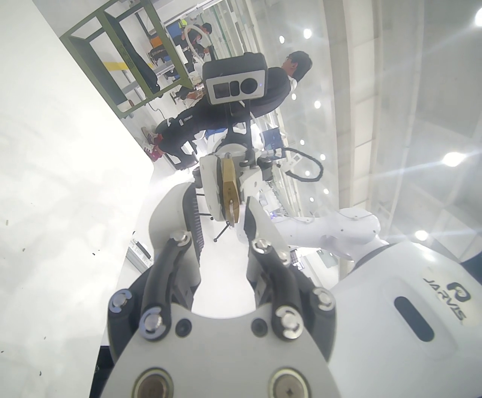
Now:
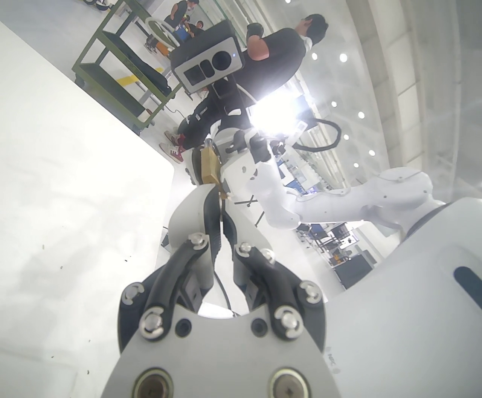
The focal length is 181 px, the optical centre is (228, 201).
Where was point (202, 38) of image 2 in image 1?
[237, 62]
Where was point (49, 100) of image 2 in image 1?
[41, 64]
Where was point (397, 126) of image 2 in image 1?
[350, 173]
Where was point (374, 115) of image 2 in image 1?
[333, 159]
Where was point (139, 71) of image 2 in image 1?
[131, 60]
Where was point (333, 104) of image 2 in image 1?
[302, 142]
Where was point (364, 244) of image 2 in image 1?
[308, 272]
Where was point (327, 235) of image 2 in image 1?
hidden
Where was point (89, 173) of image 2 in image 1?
[68, 151]
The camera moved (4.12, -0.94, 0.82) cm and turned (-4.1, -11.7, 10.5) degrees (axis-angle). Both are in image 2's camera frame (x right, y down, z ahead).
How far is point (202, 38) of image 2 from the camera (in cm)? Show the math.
In image 1: (237, 62)
Lens distortion: too large to triangulate
Estimated depth ~ 15.6 cm
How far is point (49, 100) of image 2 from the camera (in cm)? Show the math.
In image 1: (41, 64)
Lens distortion: too large to triangulate
Estimated depth ~ 33.8 cm
